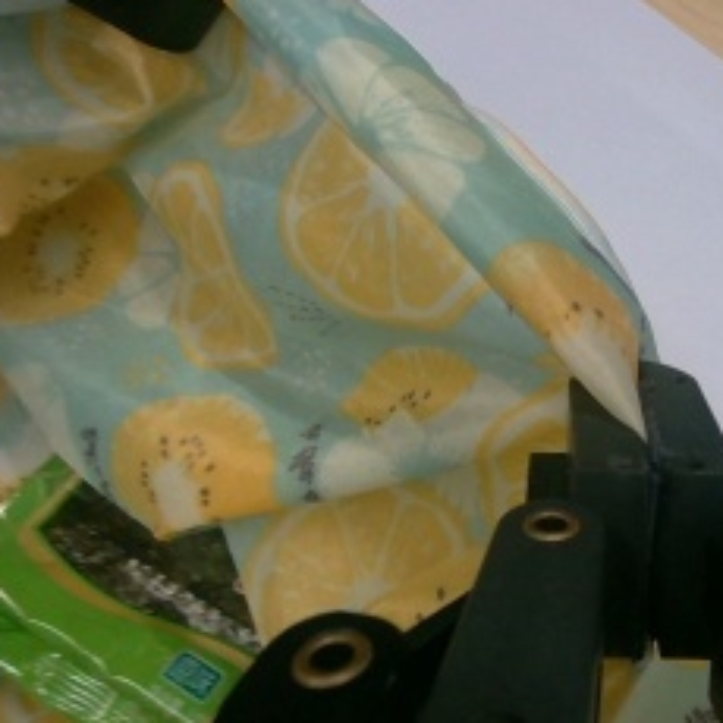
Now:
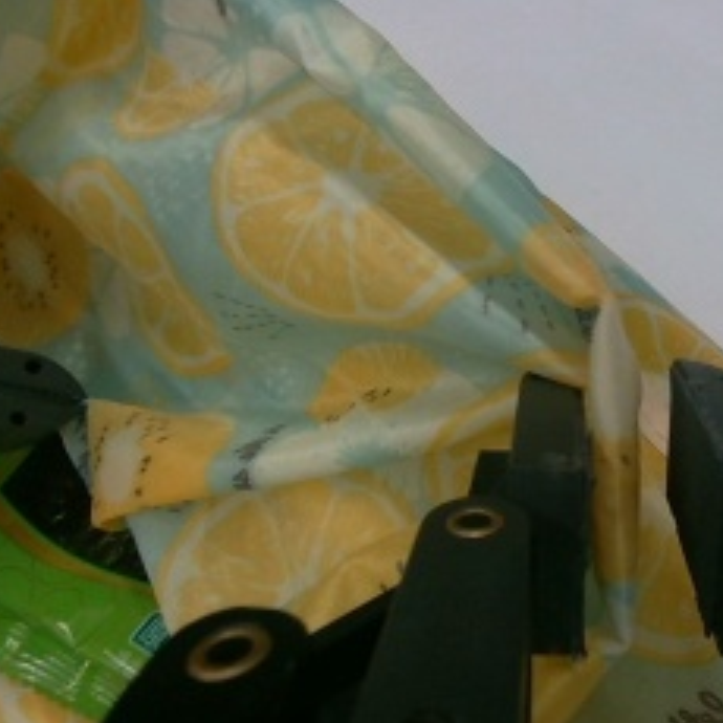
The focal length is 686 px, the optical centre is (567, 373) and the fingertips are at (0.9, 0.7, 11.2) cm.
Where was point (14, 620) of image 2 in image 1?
[47, 651]
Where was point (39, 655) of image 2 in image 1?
[69, 683]
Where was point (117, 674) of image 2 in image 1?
[146, 706]
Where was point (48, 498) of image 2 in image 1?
[83, 539]
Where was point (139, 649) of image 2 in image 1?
[170, 683]
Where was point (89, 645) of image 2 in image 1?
[123, 676]
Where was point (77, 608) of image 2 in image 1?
[111, 642]
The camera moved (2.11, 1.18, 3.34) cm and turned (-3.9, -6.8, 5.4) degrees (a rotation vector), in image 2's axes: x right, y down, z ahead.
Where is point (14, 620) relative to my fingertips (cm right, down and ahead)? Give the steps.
Same point in image 1: (47, 651)
Lens distortion: small
With the camera's turn undone = (47, 651) rotated by (3.9, 6.8, -5.4) degrees = (199, 619)
Disparity in x = 199 − 14 = 185 px
Pixels from centre = 199 − 567 = -368 px
Depth = (focal length × move right − pixels from centre × move ahead) ÷ disparity = (686 × 2.11 − (-368) × 3.34) ÷ 185 = (1447.46 − (-1229.12)) ÷ 185 = 2676.58 ÷ 185 = 14.5 cm
Right of the camera = (x − centre x) × depth ÷ focal length = (14 − 567) × 14.5 ÷ 686 = -11.7 cm
Down from the camera = (y − centre y) × depth ÷ focal length = (620 − 373) × 14.5 ÷ 686 = 5.2 cm
Offset = (right, down, depth) − fingertips = (-11.7, 5.2, 14.5) − (0.9, 0.7, 11.2) = (-12.6, 4.5, 3.3) cm
Between the fingers? no
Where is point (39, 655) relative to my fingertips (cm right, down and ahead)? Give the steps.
Same point in image 1: (69, 683)
Lens distortion: small
With the camera's turn undone = (69, 683) rotated by (3.9, 6.8, -5.4) degrees = (221, 646)
Disparity in x = 221 − 39 = 182 px
Pixels from centre = 221 − 567 = -346 px
Depth = (focal length × move right − pixels from centre × move ahead) ÷ disparity = (686 × 2.11 − (-346) × 3.34) ÷ 182 = (1447.46 − (-1155.64)) ÷ 182 = 2603.1 ÷ 182 = 14.3 cm
Right of the camera ≈ -11.1 cm
Down from the camera ≈ 6.0 cm
Offset = (right, down, depth) − fingertips = (-11.1, 6.0, 14.3) − (0.9, 0.7, 11.2) = (-12.0, 5.3, 3.1) cm
Between the fingers? no
